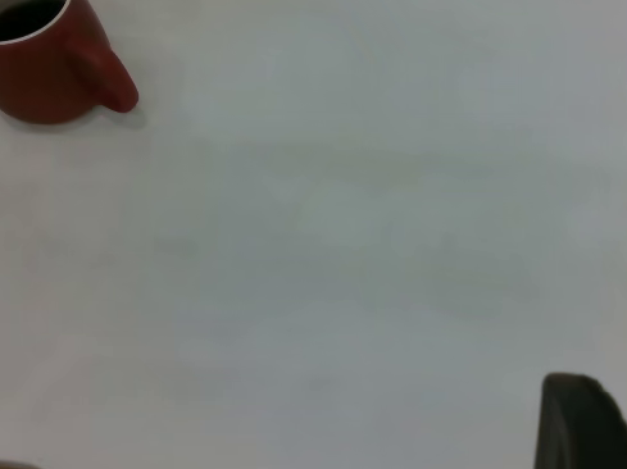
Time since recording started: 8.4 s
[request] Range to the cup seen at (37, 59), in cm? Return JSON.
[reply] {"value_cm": 51.7}
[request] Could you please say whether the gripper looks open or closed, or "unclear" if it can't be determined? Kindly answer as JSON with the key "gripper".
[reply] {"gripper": "unclear"}
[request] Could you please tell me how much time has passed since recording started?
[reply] 8.4 seconds have passed since recording started.
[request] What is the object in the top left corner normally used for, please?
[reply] Drinking hot beverages
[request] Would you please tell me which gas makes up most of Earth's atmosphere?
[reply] Nitrogen makes up most of Earth's atmosphere.
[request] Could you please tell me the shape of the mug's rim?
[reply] Round, like a circle
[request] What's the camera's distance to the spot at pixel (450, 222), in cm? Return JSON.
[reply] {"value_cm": 53.3}
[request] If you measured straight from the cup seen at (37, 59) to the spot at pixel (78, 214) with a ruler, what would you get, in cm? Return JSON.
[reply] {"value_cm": 10.7}
